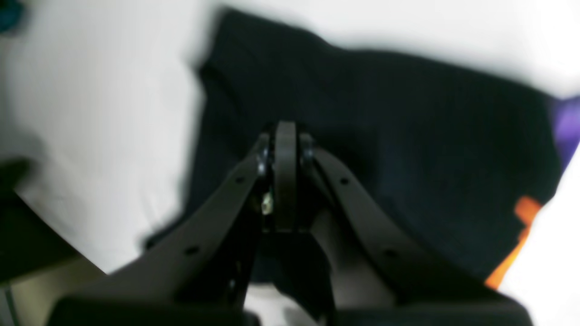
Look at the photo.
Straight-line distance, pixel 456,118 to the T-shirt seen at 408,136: 3.0 centimeters.
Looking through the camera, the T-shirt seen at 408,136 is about 17.3 centimeters away.
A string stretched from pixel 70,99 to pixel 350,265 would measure 36.3 centimeters.
